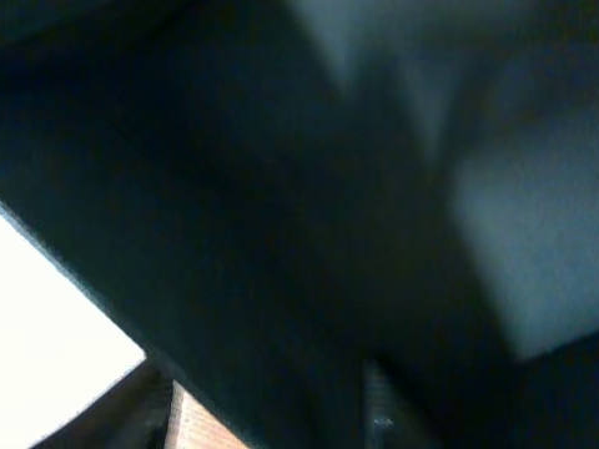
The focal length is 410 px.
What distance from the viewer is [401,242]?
5.41 inches

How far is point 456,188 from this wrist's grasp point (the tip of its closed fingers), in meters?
0.079

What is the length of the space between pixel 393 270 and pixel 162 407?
88mm

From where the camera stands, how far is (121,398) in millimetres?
65

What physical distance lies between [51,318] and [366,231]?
0.428ft

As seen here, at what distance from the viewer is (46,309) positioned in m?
0.156

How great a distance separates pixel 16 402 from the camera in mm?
179

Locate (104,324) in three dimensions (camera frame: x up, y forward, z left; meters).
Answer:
(-0.041, 0.160, 0.080)

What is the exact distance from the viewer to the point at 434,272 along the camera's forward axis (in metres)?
0.141

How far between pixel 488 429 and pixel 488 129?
113 millimetres

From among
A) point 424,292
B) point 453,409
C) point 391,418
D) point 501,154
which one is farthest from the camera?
point 453,409

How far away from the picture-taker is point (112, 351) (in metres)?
0.166

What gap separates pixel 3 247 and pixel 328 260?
0.397 ft

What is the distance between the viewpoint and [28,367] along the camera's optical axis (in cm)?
16.9

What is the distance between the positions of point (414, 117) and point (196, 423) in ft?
0.538

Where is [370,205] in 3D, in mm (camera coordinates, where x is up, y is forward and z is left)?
(6, 133, -22)

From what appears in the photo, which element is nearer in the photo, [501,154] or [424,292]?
[501,154]

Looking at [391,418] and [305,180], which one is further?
[305,180]

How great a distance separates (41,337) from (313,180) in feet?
0.436

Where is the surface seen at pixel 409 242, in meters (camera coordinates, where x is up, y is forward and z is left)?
(-0.006, 0.137, -0.036)

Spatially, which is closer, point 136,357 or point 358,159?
point 358,159

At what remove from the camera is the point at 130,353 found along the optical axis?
0.167 meters

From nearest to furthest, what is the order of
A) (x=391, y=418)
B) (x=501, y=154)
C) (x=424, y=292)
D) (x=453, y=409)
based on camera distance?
(x=391, y=418) < (x=501, y=154) < (x=424, y=292) < (x=453, y=409)

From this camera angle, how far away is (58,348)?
0.165 m

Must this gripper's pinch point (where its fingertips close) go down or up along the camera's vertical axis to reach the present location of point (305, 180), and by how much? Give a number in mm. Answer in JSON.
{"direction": "up", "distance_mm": 48}

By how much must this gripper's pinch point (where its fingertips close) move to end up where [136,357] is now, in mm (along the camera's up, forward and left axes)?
(-23, 73, 61)

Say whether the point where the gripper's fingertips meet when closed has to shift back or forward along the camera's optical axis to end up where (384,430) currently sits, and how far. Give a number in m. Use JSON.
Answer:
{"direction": "back", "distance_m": 0.018}
